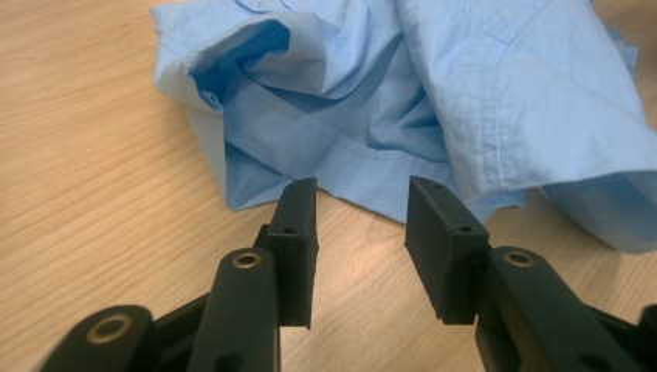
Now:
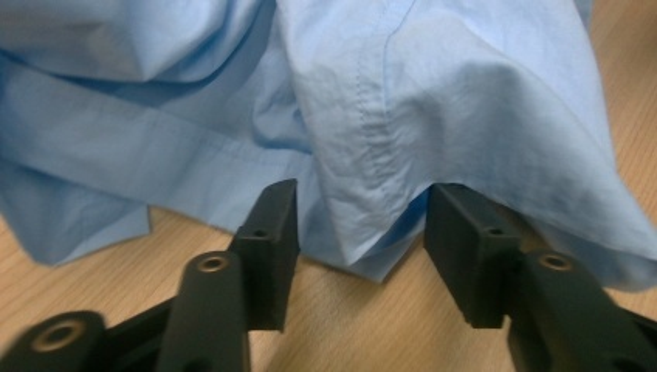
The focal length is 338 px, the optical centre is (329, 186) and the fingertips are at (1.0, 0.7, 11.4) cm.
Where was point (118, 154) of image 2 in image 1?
[283, 141]
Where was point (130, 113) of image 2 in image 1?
[295, 116]
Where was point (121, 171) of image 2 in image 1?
[281, 154]
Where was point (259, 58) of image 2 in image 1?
[376, 88]
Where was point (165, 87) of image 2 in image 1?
[314, 101]
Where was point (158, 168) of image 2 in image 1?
[306, 154]
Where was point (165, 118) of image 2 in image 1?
[312, 122]
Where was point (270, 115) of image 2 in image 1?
[381, 127]
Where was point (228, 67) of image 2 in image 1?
[354, 92]
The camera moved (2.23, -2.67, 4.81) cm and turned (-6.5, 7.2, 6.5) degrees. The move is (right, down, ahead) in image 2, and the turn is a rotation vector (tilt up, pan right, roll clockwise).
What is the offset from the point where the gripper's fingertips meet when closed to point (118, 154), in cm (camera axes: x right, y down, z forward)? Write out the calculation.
In image 1: (283, 141)
Lens distortion: small
With the camera's turn undone = (283, 141) rotated by (6.5, -7.2, -6.5) degrees = (230, 108)
Parallax in x = 230 - 118 = 112 px
Pixels from centre = 230 - 329 = -99 px
Depth = (focal length * move right - pixels from centre * move ahead) / parallax = (338 * 2.23 - (-99) * 4.81) / 112 = (753.74 - (-476.19)) / 112 = 1229.93 / 112 = 11.0 cm
Right of the camera = (x - centre x) * depth / focal length = (118 - 329) * 11.0 / 338 = -6.9 cm
Down from the camera = (y - centre y) * depth / focal length = (154 - 186) * 11.0 / 338 = -1.0 cm
Offset = (right, down, depth) - fingertips = (-6.9, -1.0, 11.0) - (1.0, 0.7, 11.4) = (-7.9, -1.7, -0.4) cm
If I closed now, would that point be between the fingertips? no
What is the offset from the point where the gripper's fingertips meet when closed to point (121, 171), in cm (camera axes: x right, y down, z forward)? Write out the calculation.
In image 1: (281, 154)
Lens distortion: small
With the camera's turn undone = (281, 154) rotated by (6.5, -7.2, -6.5) degrees = (230, 122)
Parallax in x = 230 - 121 = 109 px
Pixels from centre = 230 - 329 = -99 px
Depth = (focal length * move right - pixels from centre * move ahead) / parallax = (338 * 2.23 - (-99) * 4.81) / 109 = (753.74 - (-476.19)) / 109 = 1229.93 / 109 = 11.3 cm
Right of the camera = (x - centre x) * depth / focal length = (121 - 329) * 11.3 / 338 = -7.0 cm
Down from the camera = (y - centre y) * depth / focal length = (171 - 186) * 11.3 / 338 = -0.5 cm
Offset = (right, down, depth) - fingertips = (-7.0, -0.5, 11.3) - (1.0, 0.7, 11.4) = (-8.0, -1.2, -0.1) cm
If I closed now, would that point be between the fingertips? no
